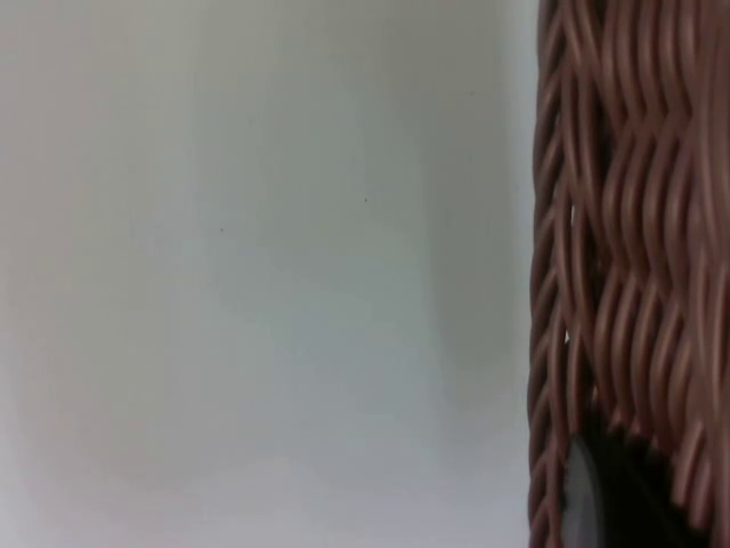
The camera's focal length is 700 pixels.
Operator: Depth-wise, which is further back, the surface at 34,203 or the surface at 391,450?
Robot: the surface at 391,450
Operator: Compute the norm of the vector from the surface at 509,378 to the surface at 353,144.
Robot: 13.0 cm
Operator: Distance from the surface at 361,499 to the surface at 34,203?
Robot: 16.8 cm
